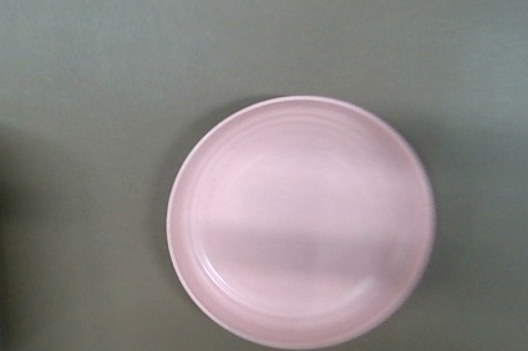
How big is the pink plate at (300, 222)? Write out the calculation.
Physical size ≈ 20.5 cm
Edge pixels: (166, 222), (435, 222)
Apparent size = 435 - 166 = 269 px
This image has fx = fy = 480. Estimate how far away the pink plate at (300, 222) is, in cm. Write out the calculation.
Depth = focal length × physical size / apparent size = 480 × 20.5 / 269 = 36.6 cm
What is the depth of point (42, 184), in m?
0.385
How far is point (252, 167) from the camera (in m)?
0.373
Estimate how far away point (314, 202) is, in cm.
37.8
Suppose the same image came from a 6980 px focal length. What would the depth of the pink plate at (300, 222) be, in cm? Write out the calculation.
Depth = focal length × physical size / apparent size = 6980 × 20.5 / 269 = 531.9 cm
